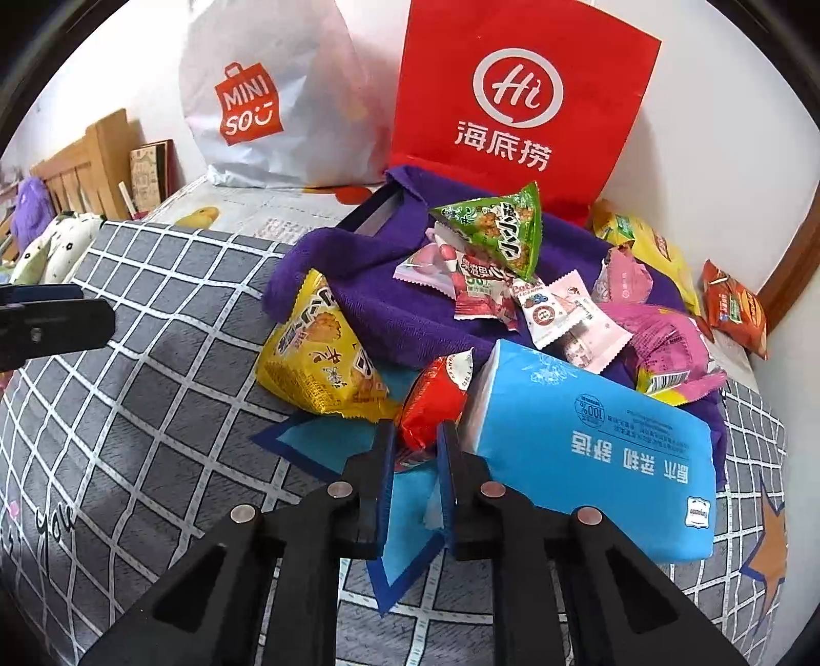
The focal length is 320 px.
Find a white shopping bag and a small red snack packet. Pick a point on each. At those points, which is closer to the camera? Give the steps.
White shopping bag: pixel (277, 103), depth ~ 21.8 cm
Small red snack packet: pixel (432, 401), depth ~ 12.8 cm
Comparison: 12.8 < 21.8
Closer: small red snack packet
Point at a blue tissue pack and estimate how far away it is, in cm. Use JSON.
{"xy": [595, 440], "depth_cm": 11.0}
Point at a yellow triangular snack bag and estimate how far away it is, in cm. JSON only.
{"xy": [321, 358], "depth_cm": 12.6}
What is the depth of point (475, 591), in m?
0.117
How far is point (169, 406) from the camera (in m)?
0.145
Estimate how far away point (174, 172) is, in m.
0.479
